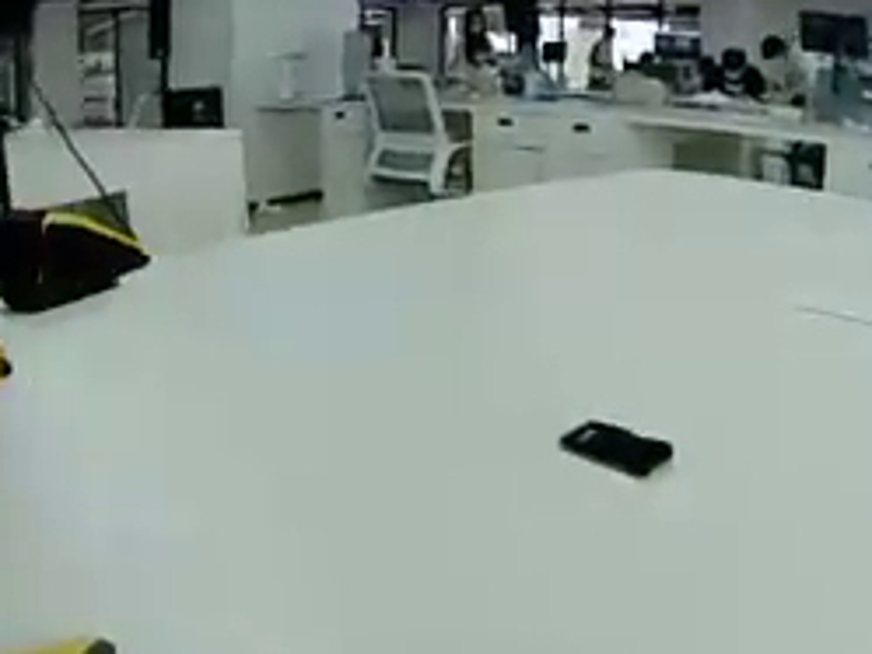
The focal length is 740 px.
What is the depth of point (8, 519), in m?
0.223
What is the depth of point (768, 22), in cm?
498.4
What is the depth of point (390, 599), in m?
0.208
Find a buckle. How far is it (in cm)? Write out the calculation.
Location: (614, 449)
Opposite edges: (565, 431), (662, 464)
Size in pixels = √((662 - 565)² + (464 - 431)²) = 102 px
True size ≈ 4.4 cm
Depth = focal length · true size / size in pixels = 740 · 4.4 / 102 = 31.9 cm
